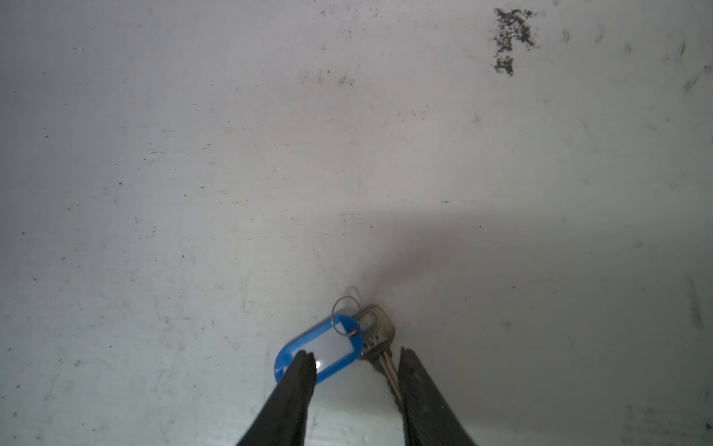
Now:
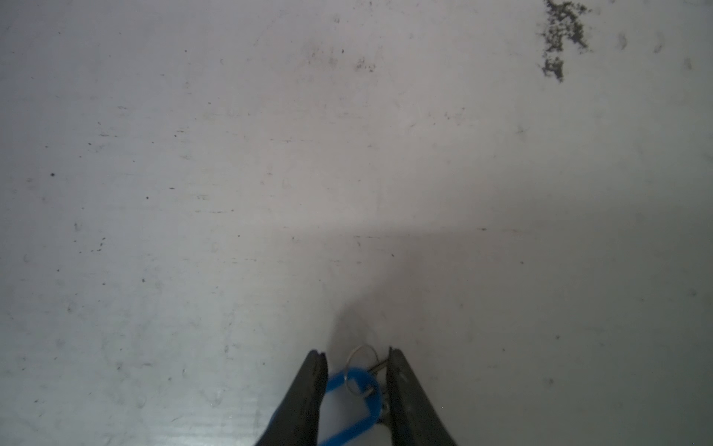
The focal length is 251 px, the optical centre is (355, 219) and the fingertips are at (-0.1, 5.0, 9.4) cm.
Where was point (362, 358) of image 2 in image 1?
[347, 308]
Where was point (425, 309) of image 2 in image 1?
[398, 268]
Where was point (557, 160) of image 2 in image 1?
[509, 141]
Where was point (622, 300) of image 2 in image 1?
[571, 254]
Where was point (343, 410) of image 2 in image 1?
[332, 347]
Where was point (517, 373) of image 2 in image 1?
[479, 318]
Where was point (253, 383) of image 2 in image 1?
[264, 330]
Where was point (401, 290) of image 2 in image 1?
[378, 254]
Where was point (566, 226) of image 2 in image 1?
[519, 195]
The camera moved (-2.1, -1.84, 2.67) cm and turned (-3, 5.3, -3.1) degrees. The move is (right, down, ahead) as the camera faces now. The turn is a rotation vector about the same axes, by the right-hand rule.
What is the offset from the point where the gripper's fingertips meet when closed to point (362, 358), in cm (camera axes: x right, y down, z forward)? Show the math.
Match in image 1: (347, 308)
Lens distortion: small
Corrected for the turn = (347, 308) rotated by (3, -5.3, 3.1) degrees = (320, 293)
Disparity in y = 293 − 358 = -65 px
Pixels from centre = 293 − 219 = 74 px
Depth = (focal length × move down − pixels from centre × move ahead) / disparity = (251 × (-1.84) − 74 × 2.67) / (-65) = (-461.84 − 197.58) / (-65) = -659.42 / (-65) = 10.1 cm
Right of the camera ≈ 0.3 cm
Down from the camera ≈ 5.2 cm
Offset = (right, down, depth) − fingertips = (0.3, 5.2, 10.1) − (-0.1, 5.0, 9.4) = (0.4, 0.2, 0.7) cm
If I closed now, would that point be between the fingertips? maybe
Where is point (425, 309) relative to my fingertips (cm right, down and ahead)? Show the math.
Match in image 1: (398, 268)
Lens distortion: small
Corrected for the turn = (398, 268) rotated by (3, -5.3, 3.1) degrees = (372, 256)
Disparity in x = 372 − 425 = -53 px
Pixels from centre = 372 − 355 = 17 px
Depth = (focal length × move right − pixels from centre × move ahead) / disparity = (251 × (-2.1) − 17 × 2.67) / (-53) = (-527.1 − 45.39) / (-53) = -572.49 / (-53) = 10.8 cm
Right of the camera ≈ 3.0 cm
Down from the camera ≈ 3.7 cm
Offset = (right, down, depth) − fingertips = (3.0, 3.7, 10.8) − (-0.1, 5.0, 9.4) = (3.1, -1.3, 1.4) cm
If I closed now, would that point be between the fingertips? no
